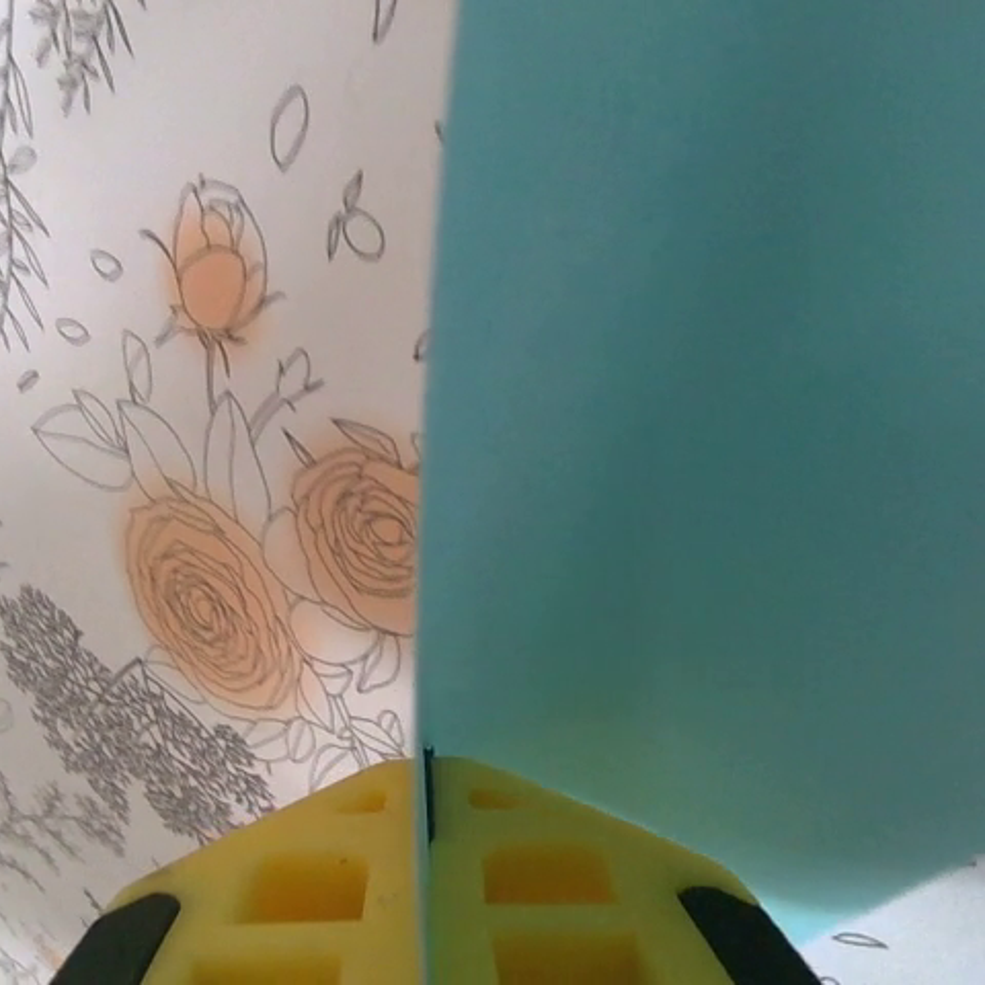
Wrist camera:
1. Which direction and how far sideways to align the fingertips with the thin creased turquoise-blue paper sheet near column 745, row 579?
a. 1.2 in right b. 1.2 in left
a
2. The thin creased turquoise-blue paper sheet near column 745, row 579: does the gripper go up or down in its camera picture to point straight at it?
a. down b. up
b
